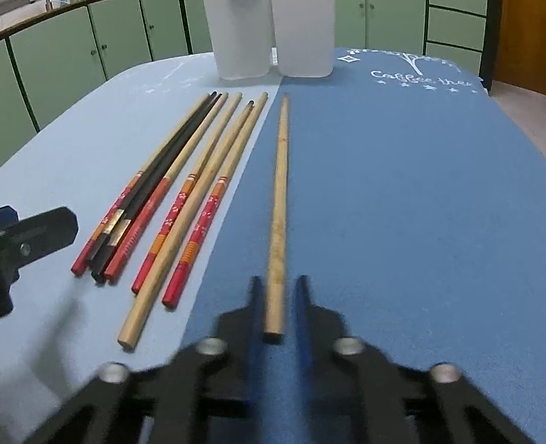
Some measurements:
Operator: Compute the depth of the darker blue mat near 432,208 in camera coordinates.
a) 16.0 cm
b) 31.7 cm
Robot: a
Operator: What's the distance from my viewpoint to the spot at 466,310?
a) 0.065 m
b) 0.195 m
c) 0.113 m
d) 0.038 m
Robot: c
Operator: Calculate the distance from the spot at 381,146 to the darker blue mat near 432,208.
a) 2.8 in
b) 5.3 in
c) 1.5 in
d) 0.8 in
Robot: a
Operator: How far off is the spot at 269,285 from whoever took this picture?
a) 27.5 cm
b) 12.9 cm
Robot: b
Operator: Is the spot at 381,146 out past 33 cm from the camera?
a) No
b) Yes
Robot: a
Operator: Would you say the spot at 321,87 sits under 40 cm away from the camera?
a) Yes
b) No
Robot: a
